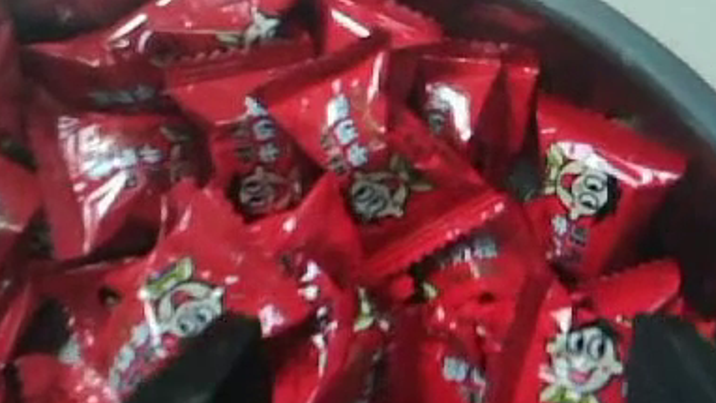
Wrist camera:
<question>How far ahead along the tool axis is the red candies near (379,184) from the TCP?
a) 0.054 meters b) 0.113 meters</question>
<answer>a) 0.054 meters</answer>
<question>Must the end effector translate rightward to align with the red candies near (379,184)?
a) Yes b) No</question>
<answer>b) No</answer>
